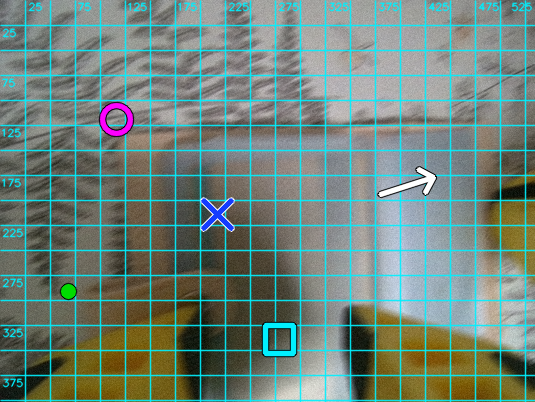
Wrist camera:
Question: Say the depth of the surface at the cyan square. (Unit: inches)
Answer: ~4.1 inches

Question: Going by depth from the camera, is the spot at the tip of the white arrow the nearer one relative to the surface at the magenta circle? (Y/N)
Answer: N

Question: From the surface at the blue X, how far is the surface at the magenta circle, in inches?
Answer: ~1.6 inches

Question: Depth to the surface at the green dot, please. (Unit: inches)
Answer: ~3.6 inches

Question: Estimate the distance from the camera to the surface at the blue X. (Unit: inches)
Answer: ~3.8 inches

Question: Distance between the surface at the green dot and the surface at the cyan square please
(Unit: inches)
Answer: ~2.5 inches

